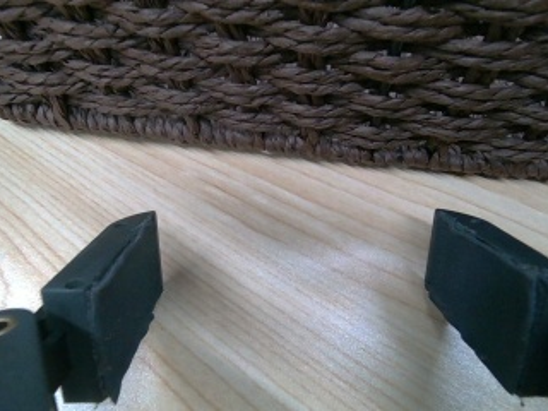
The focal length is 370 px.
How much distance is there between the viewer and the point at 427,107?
10.0cm

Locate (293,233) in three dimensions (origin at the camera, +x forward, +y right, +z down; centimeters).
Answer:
(11.1, 0.6, 0.8)

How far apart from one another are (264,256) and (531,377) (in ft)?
0.214

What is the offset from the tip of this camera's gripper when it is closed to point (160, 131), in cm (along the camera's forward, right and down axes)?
(0.4, -4.2, -3.0)

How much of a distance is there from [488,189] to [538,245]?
21 millimetres

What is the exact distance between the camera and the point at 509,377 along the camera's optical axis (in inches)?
2.53

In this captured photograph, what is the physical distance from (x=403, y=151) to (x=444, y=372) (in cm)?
6.2

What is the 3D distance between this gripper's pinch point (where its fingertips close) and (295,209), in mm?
6

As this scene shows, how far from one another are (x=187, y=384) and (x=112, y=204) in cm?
5.9

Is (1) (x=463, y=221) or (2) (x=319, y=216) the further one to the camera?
(2) (x=319, y=216)

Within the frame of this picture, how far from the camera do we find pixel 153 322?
9.7 cm

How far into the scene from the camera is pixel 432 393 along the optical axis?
9.1 cm

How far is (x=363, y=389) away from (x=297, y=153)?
0.072m

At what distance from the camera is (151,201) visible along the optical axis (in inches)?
4.55

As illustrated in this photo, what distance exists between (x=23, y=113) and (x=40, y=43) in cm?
3.5

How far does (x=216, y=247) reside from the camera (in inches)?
4.26

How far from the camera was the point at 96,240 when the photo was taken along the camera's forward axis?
7.1 centimetres

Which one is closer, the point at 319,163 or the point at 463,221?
the point at 463,221

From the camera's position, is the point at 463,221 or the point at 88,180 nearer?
the point at 463,221

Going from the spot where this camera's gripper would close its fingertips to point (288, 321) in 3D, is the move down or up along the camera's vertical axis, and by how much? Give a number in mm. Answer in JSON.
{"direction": "down", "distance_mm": 24}

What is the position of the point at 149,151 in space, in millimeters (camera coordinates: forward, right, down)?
(125, -42, -18)

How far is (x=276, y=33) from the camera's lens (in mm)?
86

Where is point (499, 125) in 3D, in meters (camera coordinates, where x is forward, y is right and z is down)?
(0.101, 0.060, -0.021)

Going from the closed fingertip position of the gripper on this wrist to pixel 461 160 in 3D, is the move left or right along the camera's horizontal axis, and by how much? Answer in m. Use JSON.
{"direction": "right", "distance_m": 0.050}

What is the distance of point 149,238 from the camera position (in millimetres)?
79
